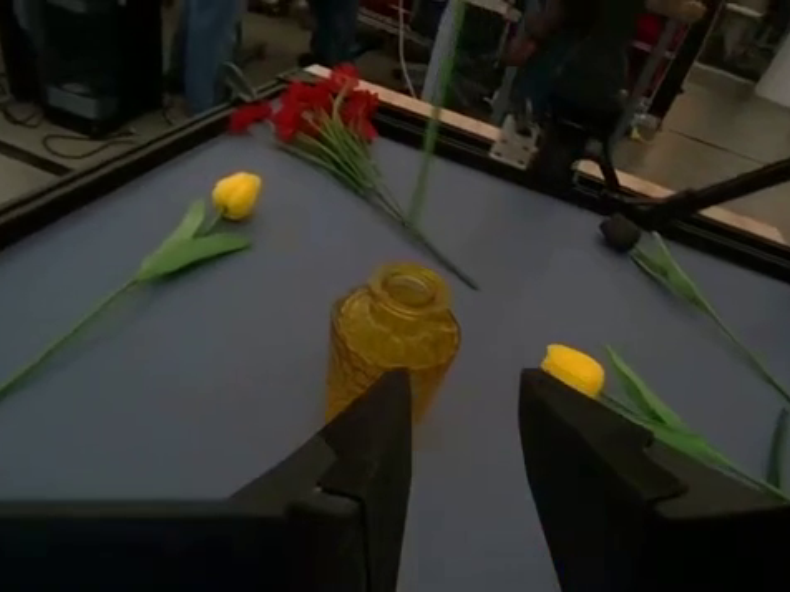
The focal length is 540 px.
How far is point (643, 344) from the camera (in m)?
0.483
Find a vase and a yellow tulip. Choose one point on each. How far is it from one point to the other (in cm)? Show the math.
Vase: at (394, 325), depth: about 28.6 cm
Yellow tulip: at (236, 191), depth: about 46.1 cm
Offset in the image plane: about 18.1 cm
Depth offset = 46.1 - 28.6 = 17.5 cm
Distance = sqrt(offset in the image plane^2 + depth offset^2) = sqrt(18.1^2 + 17.5^2) = 25.2 cm
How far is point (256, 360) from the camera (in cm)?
36.1
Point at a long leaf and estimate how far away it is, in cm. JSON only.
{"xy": [191, 251], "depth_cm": 41.0}
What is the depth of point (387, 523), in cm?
7.5
